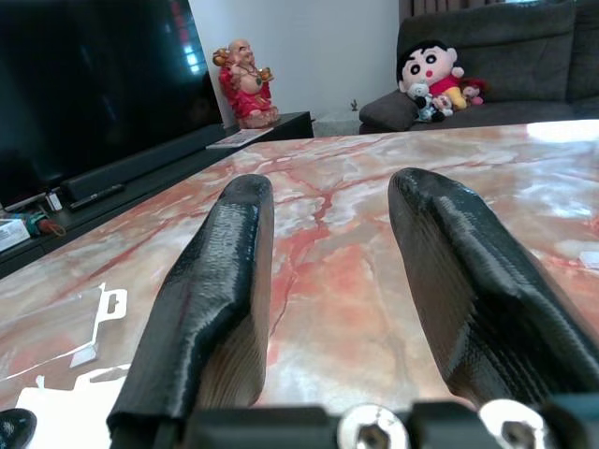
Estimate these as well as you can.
Q: Estimate the distance between the camera and the point at (45, 324). [inches] Digits only.
A: 13.3
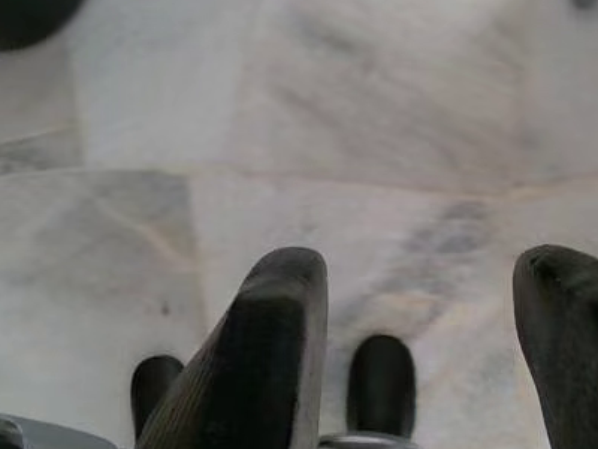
Q: Estimate the distance between the camera and the point at (41, 225). [inches] Digits only.
A: 27.6
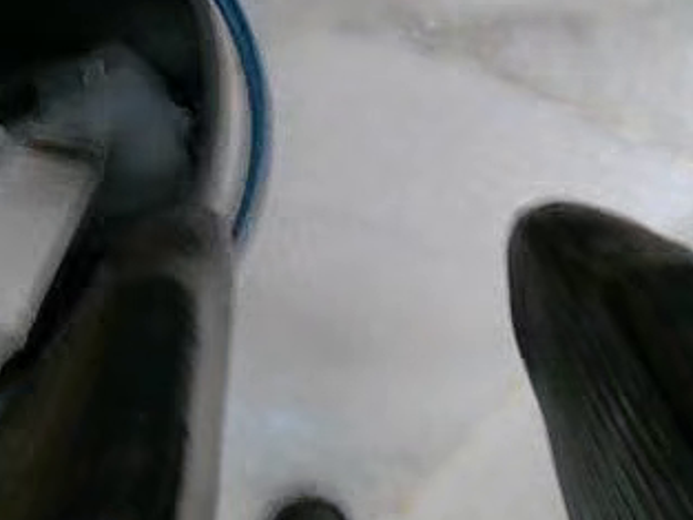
Q: Estimate the distance between the camera and the point at (426, 262). [inches] Digits only.
A: 25.0
